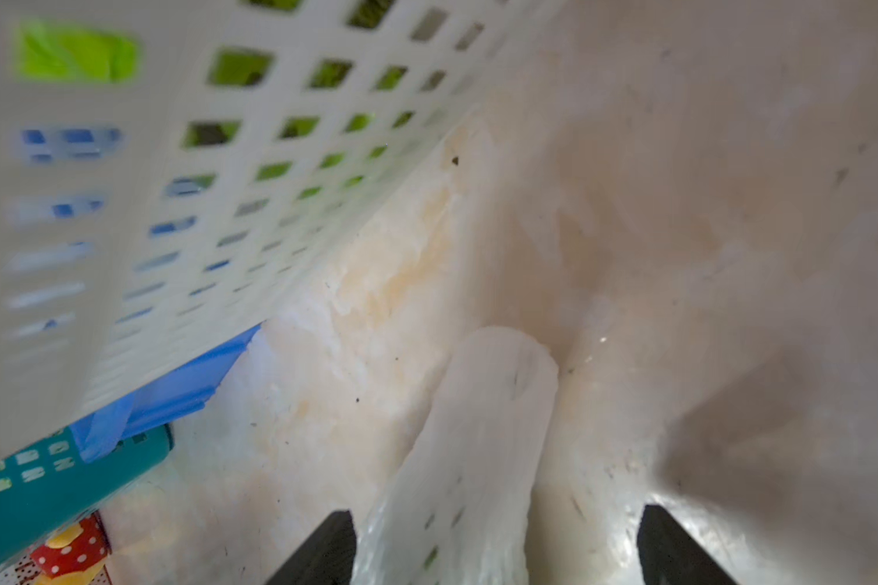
**What is the remaining forward travel for the fingers to reach the teal basket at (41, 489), in cm?**
10.6

**Checking alignment with the teal basket: does the arm go left or right?**
left

